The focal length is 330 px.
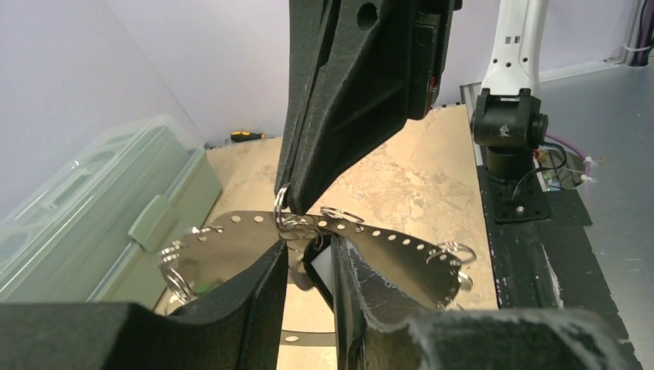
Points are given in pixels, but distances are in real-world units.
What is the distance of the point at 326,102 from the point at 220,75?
0.806 meters

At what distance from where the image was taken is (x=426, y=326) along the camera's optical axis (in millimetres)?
34

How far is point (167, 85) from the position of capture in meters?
0.892

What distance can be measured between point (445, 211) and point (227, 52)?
62.3 cm

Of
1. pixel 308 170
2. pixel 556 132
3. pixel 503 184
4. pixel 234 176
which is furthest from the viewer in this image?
pixel 234 176

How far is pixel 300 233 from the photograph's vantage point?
0.149 meters

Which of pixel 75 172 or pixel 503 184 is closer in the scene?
pixel 503 184

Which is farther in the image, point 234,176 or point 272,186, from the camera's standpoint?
point 234,176

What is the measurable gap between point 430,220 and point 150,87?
2.504ft

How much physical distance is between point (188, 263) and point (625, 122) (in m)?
0.658

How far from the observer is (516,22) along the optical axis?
1.311 ft

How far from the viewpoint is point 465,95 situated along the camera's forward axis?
0.721 m

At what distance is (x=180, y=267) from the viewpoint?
151mm

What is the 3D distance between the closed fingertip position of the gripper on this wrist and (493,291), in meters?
0.349

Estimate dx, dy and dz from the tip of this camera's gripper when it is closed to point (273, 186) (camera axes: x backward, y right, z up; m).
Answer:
(-0.573, -0.120, 0.026)

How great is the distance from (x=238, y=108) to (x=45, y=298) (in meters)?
0.608

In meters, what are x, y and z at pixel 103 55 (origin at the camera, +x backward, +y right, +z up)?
(-0.733, -0.511, 0.297)

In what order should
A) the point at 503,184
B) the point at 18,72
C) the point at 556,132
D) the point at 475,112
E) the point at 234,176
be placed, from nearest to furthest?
the point at 475,112
the point at 503,184
the point at 556,132
the point at 18,72
the point at 234,176

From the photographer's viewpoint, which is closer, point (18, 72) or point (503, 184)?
point (503, 184)

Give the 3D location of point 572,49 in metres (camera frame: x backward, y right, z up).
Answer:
(-0.641, 0.471, 0.271)

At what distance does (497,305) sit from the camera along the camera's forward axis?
0.395m

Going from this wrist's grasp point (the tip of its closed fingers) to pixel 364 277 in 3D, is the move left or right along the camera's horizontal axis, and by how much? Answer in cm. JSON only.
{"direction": "right", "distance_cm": 1.7}

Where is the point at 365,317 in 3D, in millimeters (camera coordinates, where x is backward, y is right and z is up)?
(-68, 7, -27)

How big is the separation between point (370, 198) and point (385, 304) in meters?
0.523

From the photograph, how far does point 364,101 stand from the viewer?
147 mm

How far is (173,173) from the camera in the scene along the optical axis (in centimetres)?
64.3

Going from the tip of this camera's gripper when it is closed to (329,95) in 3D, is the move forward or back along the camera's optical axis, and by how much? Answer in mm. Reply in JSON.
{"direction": "back", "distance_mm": 20}
